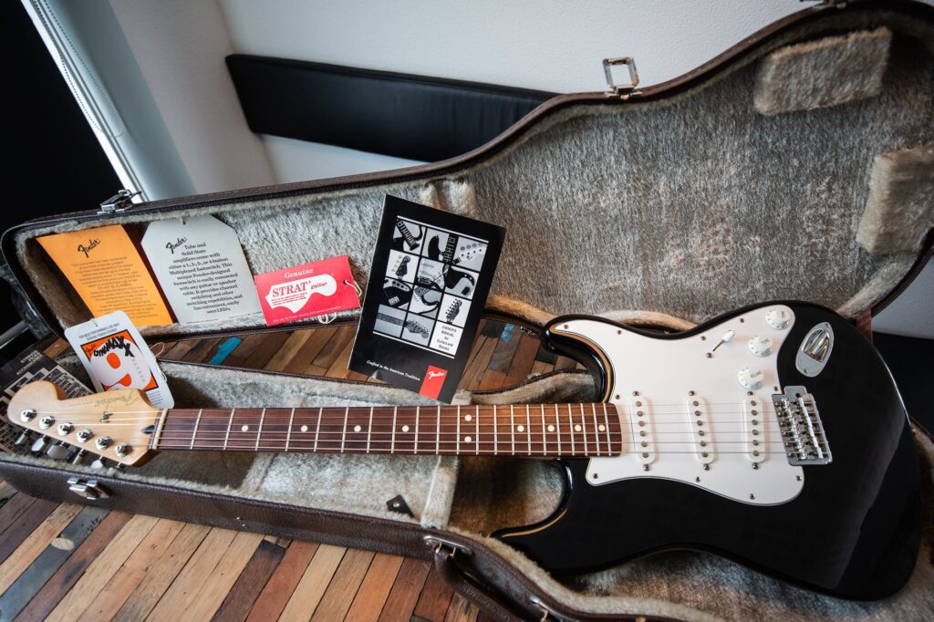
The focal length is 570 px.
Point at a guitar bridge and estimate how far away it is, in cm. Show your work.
Pixel: (802, 428)
Edges: (786, 387), (814, 464)
Apparent size = √((814 - 786)² + (464 - 387)²) = 82 px
True size ≈ 8.3 cm
Distance = focal length · true size / apparent size = 570 · 8.3 / 82 = 57.7 cm
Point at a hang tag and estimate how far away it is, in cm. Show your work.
Pixel: (108, 273)
Edges: (56, 233), (171, 322)
Apparent size = √((171 - 56)² + (322 - 233)²) = 145 px
True size ≈ 16.9 cm
Distance = focal length · true size / apparent size = 570 · 16.9 / 145 = 66.4 cm
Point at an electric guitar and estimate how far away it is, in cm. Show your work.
Pixel: (635, 453)
Edges: (7, 414), (917, 460)
Apparent size = √((917 - 7)² + (460 - 414)²) = 911 px
True size ≈ 93.3 cm
Distance = focal length · true size / apparent size = 570 · 93.3 / 911 = 58.4 cm
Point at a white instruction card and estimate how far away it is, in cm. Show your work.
Pixel: (201, 269)
Edges: (154, 222), (245, 315)
Apparent size = √((245 - 154)² + (315 - 222)²) = 130 px
True size ≈ 15.2 cm
Distance = focal length · true size / apparent size = 570 · 15.2 / 130 = 66.6 cm
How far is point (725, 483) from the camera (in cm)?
57.0
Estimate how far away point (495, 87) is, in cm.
83.1
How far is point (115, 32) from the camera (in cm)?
80.3
